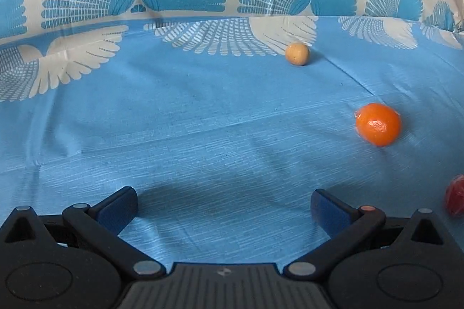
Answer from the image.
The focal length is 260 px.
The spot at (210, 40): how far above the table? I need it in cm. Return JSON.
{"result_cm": 0.0}
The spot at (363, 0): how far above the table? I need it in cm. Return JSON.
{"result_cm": 4.4}
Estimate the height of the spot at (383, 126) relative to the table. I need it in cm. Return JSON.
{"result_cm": 1.7}
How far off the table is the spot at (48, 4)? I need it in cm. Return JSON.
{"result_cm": 7.0}
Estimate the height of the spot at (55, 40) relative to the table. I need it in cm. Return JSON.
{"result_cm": 1.6}
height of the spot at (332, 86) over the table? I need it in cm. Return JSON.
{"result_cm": 0.0}
